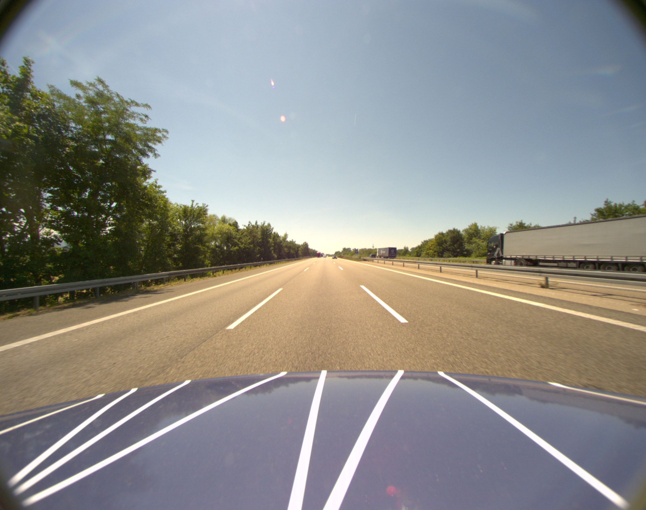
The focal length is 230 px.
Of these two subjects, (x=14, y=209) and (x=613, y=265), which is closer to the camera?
(x=14, y=209)

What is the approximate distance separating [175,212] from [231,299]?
19.6m

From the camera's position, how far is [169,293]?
1116 centimetres

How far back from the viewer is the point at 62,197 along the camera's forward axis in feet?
39.1

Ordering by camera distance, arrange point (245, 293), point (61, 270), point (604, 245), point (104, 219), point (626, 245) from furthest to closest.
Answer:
1. point (604, 245)
2. point (626, 245)
3. point (104, 219)
4. point (61, 270)
5. point (245, 293)

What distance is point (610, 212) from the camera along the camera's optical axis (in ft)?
80.7

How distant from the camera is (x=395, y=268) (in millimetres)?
21791

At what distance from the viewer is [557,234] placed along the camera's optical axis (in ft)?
64.6

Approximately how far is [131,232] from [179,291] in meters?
9.22

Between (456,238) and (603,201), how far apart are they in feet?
100

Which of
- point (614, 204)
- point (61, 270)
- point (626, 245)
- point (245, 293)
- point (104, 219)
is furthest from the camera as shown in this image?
point (614, 204)

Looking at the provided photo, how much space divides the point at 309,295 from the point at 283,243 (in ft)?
216

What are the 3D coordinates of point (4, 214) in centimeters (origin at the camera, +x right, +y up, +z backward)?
(-1325, 178, -939)

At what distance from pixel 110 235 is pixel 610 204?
150 feet

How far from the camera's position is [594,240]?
16882 millimetres

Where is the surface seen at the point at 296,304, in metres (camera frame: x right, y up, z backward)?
(-0.94, -1.59, -7.76)

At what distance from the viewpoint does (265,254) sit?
1990 inches

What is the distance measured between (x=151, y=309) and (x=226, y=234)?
29804 mm

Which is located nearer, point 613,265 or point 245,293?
point 245,293

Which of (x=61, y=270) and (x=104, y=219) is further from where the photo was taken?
(x=104, y=219)

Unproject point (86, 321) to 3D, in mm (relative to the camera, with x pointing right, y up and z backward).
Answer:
(-6730, -1811, -6418)

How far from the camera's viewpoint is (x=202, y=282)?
15693 millimetres

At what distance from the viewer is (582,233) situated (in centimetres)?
1767
